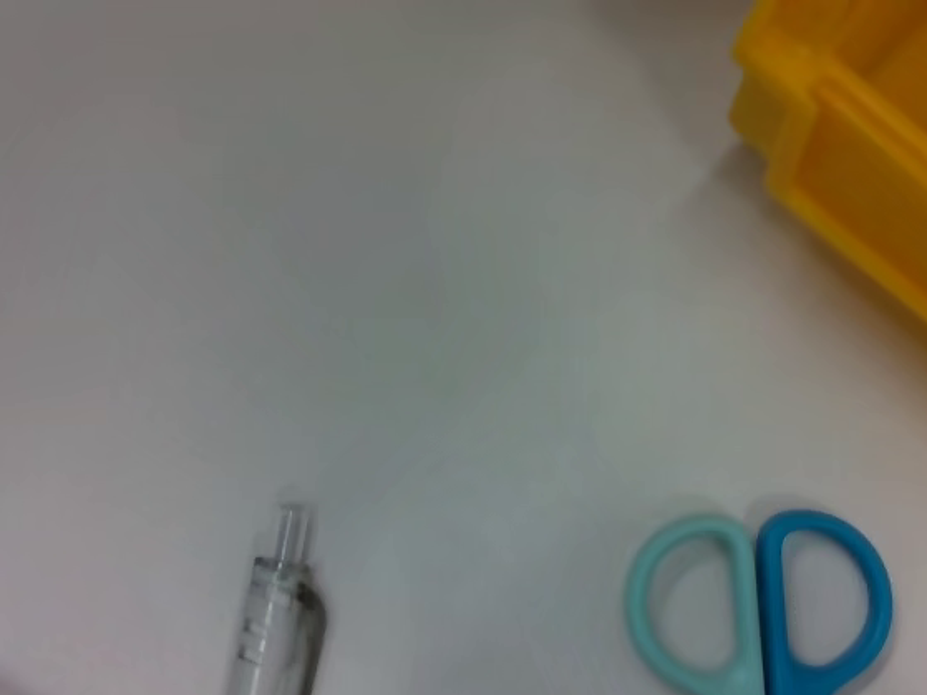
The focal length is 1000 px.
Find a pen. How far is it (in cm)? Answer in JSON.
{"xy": [269, 672], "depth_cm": 19.3}
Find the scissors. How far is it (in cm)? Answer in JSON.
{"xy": [755, 619], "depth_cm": 19.8}
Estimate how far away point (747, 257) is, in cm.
21.5
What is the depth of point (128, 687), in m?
0.199
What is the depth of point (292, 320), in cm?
21.2
